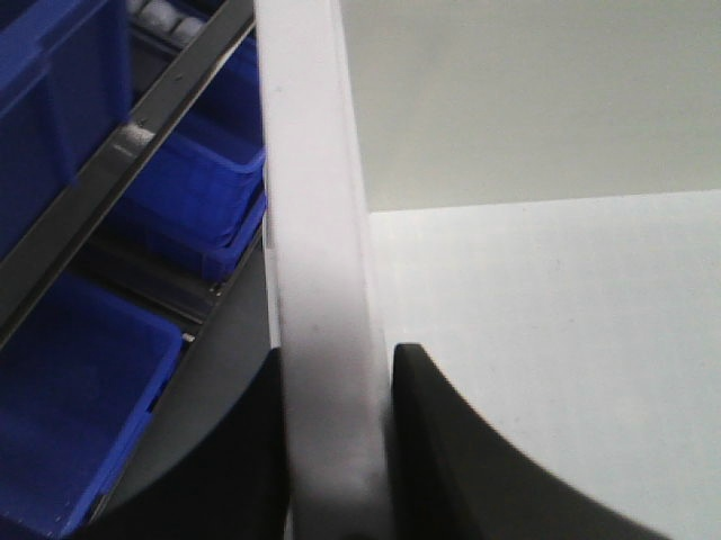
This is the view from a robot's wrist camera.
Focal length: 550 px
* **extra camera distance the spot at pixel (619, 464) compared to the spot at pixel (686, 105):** 49 mm
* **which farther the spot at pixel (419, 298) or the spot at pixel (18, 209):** The spot at pixel (18, 209)
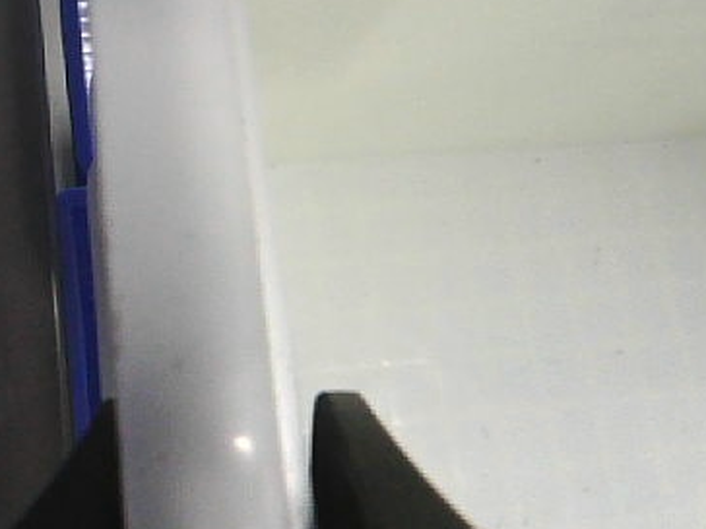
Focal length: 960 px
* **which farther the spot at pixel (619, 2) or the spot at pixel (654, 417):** The spot at pixel (654, 417)
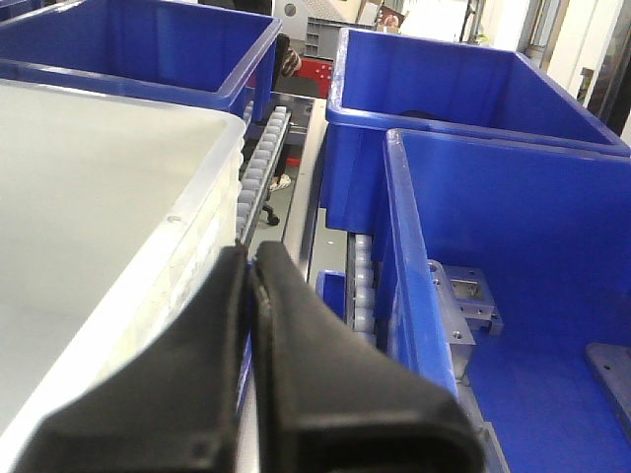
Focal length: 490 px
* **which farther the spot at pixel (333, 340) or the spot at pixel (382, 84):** The spot at pixel (382, 84)
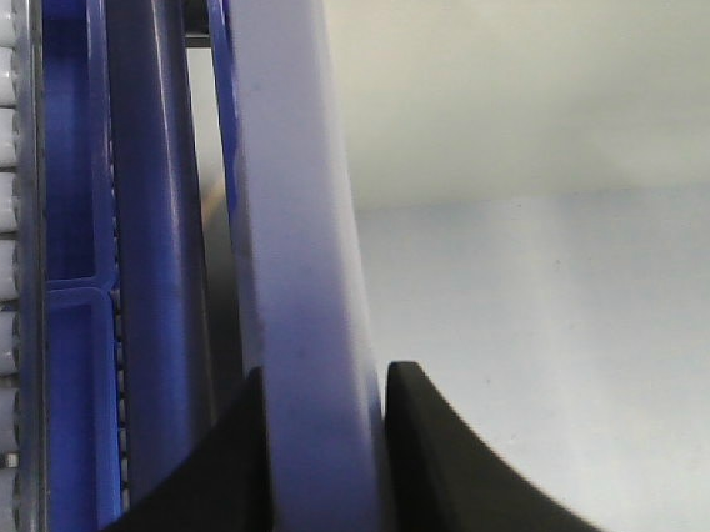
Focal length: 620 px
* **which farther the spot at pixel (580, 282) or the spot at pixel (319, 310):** The spot at pixel (580, 282)
